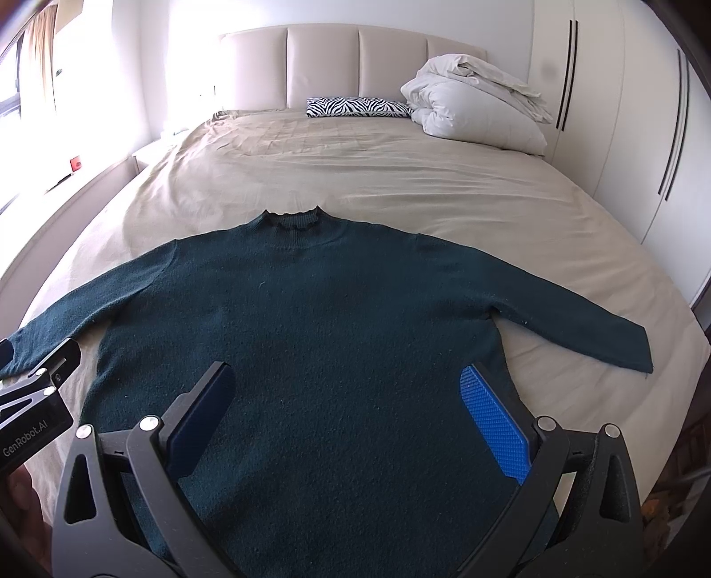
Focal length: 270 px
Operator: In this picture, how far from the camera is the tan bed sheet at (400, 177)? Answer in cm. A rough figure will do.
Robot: 62 cm
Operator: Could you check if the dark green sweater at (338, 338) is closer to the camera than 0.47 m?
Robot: Yep
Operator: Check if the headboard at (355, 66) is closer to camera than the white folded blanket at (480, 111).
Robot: Nope
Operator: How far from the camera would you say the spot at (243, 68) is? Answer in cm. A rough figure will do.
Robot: 123 cm
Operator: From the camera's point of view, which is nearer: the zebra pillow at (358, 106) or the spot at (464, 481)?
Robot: The spot at (464, 481)
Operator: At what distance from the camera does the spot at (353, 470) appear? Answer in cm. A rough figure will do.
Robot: 19 cm
